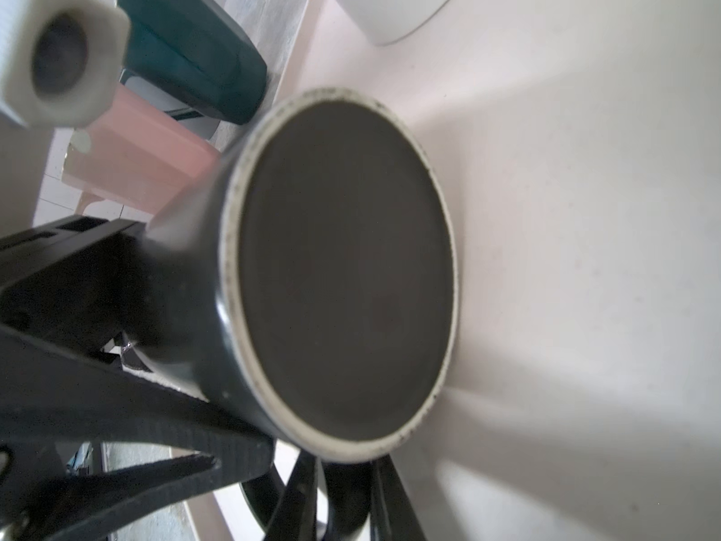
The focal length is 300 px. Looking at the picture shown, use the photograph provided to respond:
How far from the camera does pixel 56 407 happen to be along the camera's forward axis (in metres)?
0.06

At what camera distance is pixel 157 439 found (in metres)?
0.07

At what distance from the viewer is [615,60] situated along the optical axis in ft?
0.29

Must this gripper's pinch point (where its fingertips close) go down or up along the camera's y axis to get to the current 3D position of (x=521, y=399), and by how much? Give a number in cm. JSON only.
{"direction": "up", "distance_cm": 2.4}

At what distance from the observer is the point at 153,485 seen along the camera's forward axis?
7.8 centimetres

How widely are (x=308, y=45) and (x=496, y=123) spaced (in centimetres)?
19.1

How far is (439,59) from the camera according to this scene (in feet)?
0.45

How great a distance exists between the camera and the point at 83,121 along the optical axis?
8.3 cm

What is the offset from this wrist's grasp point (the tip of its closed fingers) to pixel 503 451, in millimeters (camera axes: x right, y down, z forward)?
(46, -10, -8)

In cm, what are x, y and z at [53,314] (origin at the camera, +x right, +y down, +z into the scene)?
(-9.8, 1.3, 9.0)

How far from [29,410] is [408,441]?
9.9 centimetres

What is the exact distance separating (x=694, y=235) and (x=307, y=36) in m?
0.26

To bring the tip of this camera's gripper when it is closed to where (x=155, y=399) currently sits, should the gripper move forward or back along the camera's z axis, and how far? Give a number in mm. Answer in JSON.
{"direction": "back", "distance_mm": 18}

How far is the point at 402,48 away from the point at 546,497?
17.8cm

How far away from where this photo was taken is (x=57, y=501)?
76 millimetres

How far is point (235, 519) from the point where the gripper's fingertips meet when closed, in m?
0.11

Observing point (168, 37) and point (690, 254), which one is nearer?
point (690, 254)

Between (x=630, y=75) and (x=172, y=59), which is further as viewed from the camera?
(x=172, y=59)

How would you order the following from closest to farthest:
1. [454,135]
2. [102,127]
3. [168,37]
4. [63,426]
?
[63,426], [454,135], [102,127], [168,37]

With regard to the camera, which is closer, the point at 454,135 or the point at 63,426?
the point at 63,426

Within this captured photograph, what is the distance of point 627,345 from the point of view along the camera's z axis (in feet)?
0.23

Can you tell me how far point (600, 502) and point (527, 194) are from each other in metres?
0.07

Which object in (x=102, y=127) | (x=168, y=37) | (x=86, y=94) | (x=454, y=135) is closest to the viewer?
(x=86, y=94)

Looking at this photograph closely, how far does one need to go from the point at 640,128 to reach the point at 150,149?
11.11 inches

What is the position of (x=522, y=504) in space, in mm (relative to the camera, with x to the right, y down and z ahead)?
(41, 56, 76)

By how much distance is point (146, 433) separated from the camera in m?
0.07

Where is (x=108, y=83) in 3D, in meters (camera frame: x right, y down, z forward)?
(-0.073, -0.051, 0.087)
